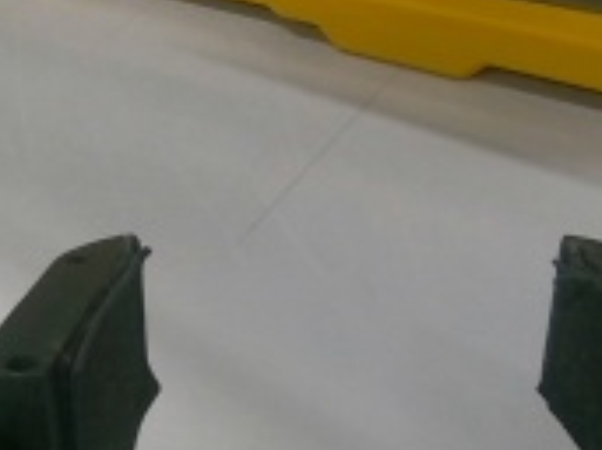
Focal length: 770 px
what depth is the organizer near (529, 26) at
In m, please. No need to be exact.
0.23 m
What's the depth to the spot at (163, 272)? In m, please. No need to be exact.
0.21 m
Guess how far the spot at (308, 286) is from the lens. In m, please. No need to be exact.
0.20 m
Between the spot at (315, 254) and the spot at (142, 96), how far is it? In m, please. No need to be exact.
0.10 m
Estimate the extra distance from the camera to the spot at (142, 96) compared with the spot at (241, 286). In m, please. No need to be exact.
0.07 m
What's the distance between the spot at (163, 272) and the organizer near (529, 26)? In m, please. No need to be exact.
0.13 m
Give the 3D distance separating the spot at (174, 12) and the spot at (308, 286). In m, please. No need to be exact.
0.16 m
